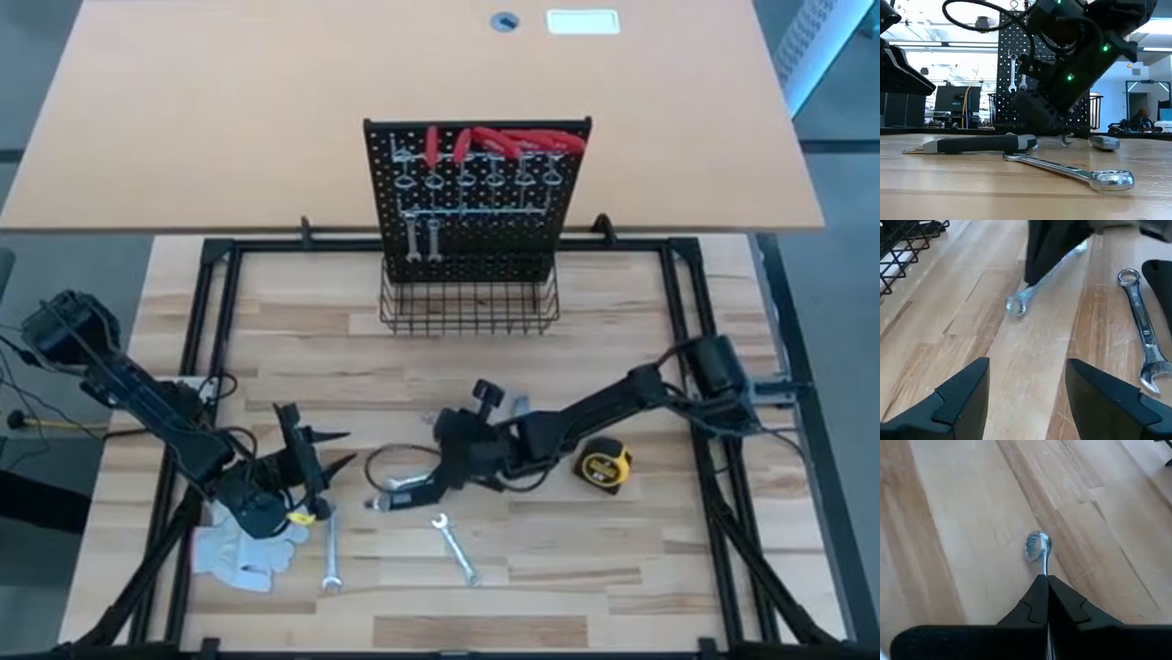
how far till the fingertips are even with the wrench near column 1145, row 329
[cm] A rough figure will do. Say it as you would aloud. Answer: nine centimetres
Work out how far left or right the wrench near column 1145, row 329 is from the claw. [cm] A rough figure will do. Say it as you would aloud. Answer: right: ten centimetres
